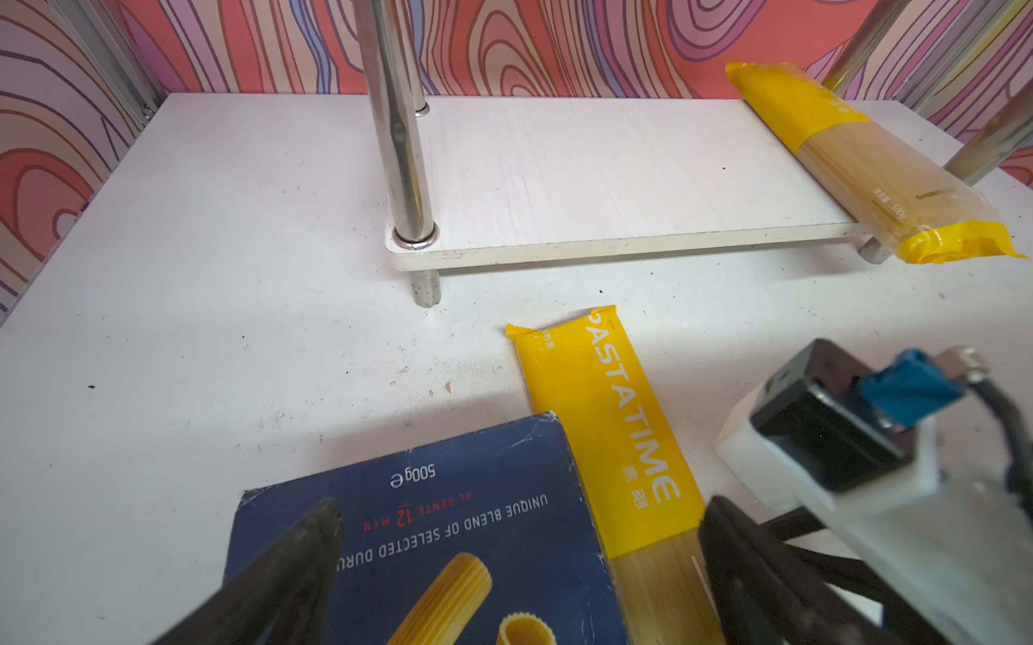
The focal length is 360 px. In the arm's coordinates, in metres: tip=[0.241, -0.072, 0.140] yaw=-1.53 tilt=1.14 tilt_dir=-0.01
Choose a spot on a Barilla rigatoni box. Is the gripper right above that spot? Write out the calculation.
Barilla rigatoni box: at (446, 531)
Where the gripper would land: (500, 558)
Gap right in the image ≈ -0.023 m
Gap up in the image ≈ 0.009 m
Image right, in the arm's axes = (cos(yaw), sin(yaw)) = (cos(-1.53), sin(-1.53)) = (0.041, -0.999)
Image up, in the arm's axes = (-sin(yaw), cos(yaw)) = (0.999, 0.041)
Move = gap right · image right + gap up · image up = -0.023 · (0.041, -0.999) + 0.009 · (0.999, 0.041) = (0.008, 0.023) m
New position = tip + move = (0.241, -0.072) + (0.008, 0.023) = (0.249, -0.049) m
Length of the move = √(0.008² + 0.023²) = 0.024 m
Lined up (within 0.02 m)? 0.024 ≥ 0.02, so no
